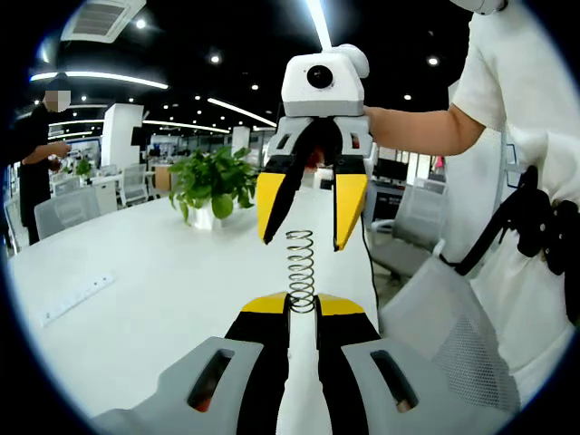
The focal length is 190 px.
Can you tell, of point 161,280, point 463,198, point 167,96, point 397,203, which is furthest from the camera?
point 167,96

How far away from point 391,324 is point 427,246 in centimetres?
144.8

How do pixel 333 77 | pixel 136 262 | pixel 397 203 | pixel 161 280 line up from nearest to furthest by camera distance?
pixel 333 77, pixel 161 280, pixel 136 262, pixel 397 203

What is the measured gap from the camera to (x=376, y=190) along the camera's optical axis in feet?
8.25

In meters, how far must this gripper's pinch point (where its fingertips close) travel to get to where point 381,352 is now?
0.07

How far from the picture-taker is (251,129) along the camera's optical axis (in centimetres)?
569.6

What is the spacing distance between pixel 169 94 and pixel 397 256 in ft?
19.70

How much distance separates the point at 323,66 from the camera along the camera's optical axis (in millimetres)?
126

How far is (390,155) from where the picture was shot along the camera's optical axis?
5.41m

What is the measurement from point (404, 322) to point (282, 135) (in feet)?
1.11

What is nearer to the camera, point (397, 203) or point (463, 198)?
point (463, 198)

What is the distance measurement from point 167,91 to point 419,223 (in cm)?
590.8

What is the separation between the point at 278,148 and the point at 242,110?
6117 mm

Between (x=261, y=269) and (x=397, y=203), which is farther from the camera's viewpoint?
(x=397, y=203)

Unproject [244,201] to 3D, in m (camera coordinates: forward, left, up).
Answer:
(0.692, 0.200, 0.040)

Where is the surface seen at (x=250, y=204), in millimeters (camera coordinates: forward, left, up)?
(704, 178, 30)

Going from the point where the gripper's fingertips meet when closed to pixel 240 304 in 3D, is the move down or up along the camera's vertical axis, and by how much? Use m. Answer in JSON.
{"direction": "down", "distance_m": 0.122}

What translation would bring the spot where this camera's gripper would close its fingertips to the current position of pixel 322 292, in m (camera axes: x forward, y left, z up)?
(0.282, -0.049, -0.118)

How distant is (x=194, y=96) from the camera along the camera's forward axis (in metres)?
4.06

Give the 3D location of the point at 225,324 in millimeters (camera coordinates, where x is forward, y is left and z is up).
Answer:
(274, 127, -195)

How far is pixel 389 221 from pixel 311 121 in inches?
59.14

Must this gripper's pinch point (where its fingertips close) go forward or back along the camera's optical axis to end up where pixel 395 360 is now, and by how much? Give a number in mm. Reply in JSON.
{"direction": "back", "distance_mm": 71}

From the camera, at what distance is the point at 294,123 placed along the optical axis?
0.17 m

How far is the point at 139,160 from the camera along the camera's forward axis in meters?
3.73

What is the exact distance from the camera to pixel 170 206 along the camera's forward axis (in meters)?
0.87

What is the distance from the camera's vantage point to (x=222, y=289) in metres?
0.36

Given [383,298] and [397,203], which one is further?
[397,203]
